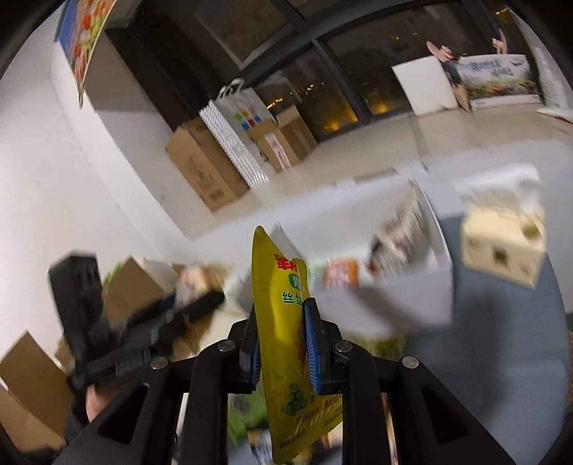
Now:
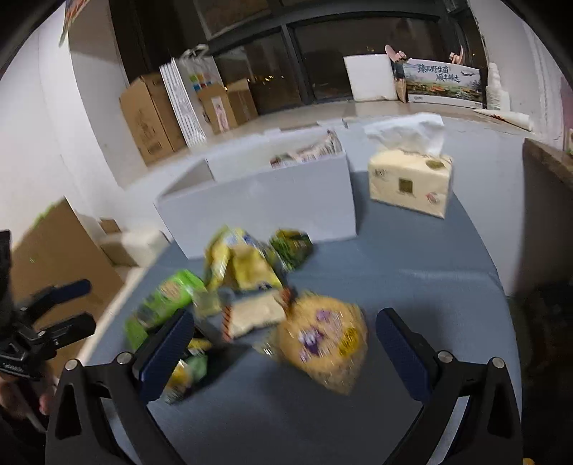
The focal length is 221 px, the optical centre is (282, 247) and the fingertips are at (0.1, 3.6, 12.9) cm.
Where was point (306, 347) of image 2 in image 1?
[395, 458]
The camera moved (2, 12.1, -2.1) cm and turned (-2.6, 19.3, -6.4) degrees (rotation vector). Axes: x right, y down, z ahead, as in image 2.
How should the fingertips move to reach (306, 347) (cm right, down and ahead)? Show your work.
Match in image 1: (395, 458)
Lens distortion: too large to triangulate
Estimated depth: about 17.7 cm
Right of the camera: about 2.1 cm
Down from the camera: about 8.6 cm
From the fingertips = (right, down, depth) - fingertips = (2.1, 8.6, 17.7) - (0.1, 3.6, 12.9) = (2.0, 5.0, 4.8) cm
Is that point where the fingertips would close? no
